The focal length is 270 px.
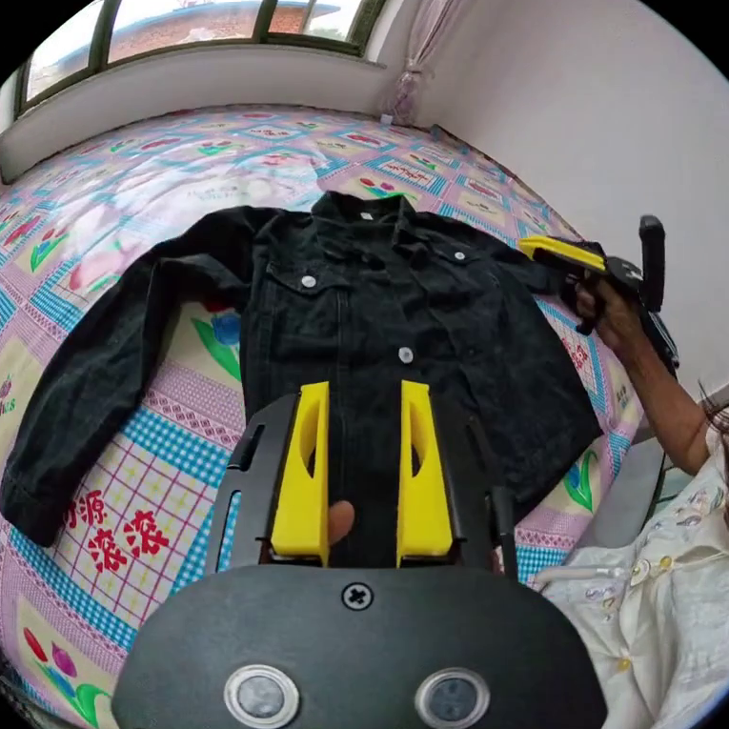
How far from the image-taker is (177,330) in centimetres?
29.2

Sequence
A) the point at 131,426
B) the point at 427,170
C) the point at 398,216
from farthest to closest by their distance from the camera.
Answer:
1. the point at 427,170
2. the point at 398,216
3. the point at 131,426

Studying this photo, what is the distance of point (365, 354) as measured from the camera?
0.321m

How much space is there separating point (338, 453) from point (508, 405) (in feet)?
0.807

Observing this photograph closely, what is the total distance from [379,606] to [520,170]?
75.12 inches

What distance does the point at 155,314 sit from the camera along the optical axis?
269 millimetres

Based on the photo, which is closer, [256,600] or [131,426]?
[256,600]

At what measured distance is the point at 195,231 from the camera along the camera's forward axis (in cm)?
30.9

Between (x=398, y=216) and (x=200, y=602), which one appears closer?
(x=200, y=602)

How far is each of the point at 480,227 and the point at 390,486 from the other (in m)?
0.734

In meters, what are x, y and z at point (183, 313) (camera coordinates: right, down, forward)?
(-0.236, -0.072, 0.306)

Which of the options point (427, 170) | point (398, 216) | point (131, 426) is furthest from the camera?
point (427, 170)

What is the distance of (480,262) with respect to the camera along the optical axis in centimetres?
50.6

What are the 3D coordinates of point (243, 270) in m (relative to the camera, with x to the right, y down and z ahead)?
(-0.164, -0.131, 0.338)

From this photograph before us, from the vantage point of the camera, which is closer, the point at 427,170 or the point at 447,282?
the point at 447,282

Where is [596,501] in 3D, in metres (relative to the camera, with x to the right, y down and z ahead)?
(0.419, 0.234, 0.331)

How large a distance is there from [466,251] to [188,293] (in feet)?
1.682

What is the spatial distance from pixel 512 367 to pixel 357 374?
9.86 inches

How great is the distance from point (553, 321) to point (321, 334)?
53.4 cm

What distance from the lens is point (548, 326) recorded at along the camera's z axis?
457 millimetres

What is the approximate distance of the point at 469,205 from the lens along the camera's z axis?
754 mm

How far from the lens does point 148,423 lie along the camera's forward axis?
0.227 m

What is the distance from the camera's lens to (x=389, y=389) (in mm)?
305
